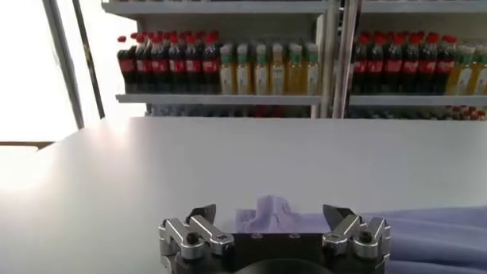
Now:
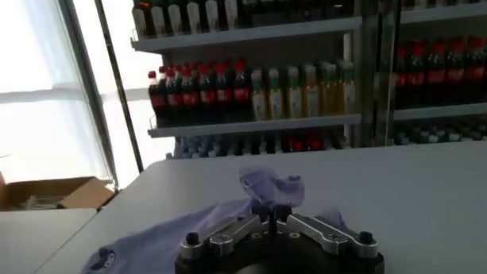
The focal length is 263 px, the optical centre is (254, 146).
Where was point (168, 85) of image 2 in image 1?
[137, 51]
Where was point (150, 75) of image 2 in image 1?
[119, 40]
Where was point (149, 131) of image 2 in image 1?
[117, 96]
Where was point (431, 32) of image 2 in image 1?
[399, 25]
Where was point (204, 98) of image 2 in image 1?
[173, 68]
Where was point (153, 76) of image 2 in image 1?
[122, 41]
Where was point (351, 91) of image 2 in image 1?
[314, 73]
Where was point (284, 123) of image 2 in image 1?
[250, 99]
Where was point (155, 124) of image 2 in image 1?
[123, 90]
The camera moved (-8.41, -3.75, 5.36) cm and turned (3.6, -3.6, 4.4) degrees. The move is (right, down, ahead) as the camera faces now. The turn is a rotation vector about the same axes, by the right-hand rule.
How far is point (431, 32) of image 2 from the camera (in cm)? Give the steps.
Same point in image 1: (399, 25)
Lens distortion: small
Corrected for the turn = (399, 25) rotated by (-3.6, 3.6, -4.4) degrees = (407, 29)
Parallax in x = 407 - 431 = -24 px
Pixels from centre = 407 - 254 = 153 px
Depth = (focal length * move right - pixels from centre * move ahead) / parallax = (263 * (-8.41) - 153 * 5.36) / (-24) = (-2211.83 - 820.08) / (-24) = -3031.91 / (-24) = 126.3 cm
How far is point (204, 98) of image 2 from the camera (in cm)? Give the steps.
Same point in image 1: (173, 68)
Lens distortion: small
Corrected for the turn = (173, 68) rotated by (-3.6, 3.6, -4.4) degrees = (187, 92)
Parallax in x = 187 - 204 = -17 px
Pixels from centre = 187 - 254 = -67 px
Depth = (focal length * move right - pixels from centre * move ahead) / parallax = (263 * (-8.41) - (-67) * 5.36) / (-17) = (-2211.83 - (-359.12)) / (-17) = -1852.71 / (-17) = 109.0 cm
